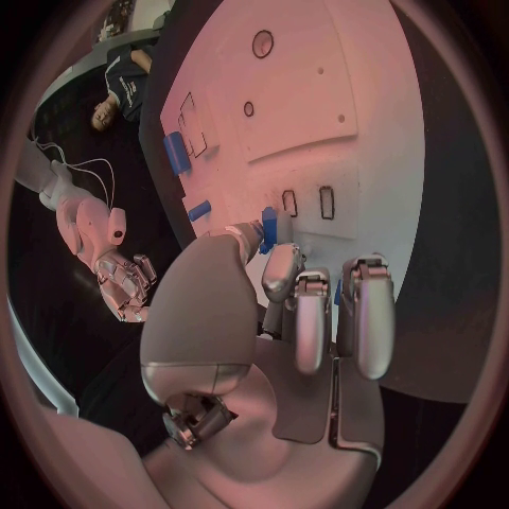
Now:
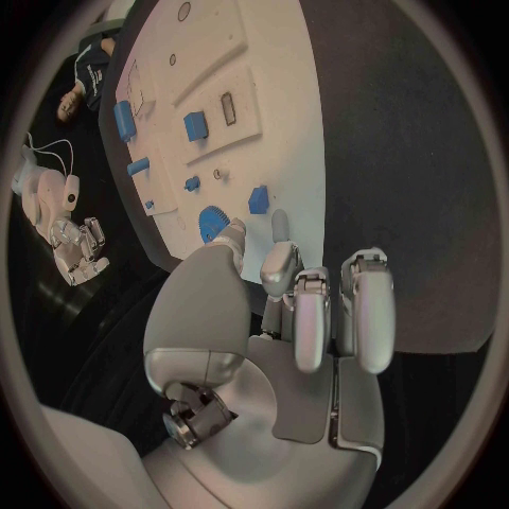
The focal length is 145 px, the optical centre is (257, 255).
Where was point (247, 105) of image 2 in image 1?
[348, 209]
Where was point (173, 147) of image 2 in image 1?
[243, 203]
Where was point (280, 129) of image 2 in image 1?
[373, 239]
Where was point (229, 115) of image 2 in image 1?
[326, 210]
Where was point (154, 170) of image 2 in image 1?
[216, 215]
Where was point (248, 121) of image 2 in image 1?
[346, 224]
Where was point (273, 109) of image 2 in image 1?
[371, 218]
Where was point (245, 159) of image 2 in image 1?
[332, 249]
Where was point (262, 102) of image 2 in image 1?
[362, 207]
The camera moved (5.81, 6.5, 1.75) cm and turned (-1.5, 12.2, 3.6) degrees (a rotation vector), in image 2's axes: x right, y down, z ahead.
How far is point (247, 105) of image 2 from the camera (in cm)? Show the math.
Match in image 1: (348, 209)
Lens distortion: too large to triangulate
Depth ~ 9.8 cm
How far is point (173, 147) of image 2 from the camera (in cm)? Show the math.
Match in image 1: (243, 203)
Lens distortion: too large to triangulate
Depth ~ 16.5 cm
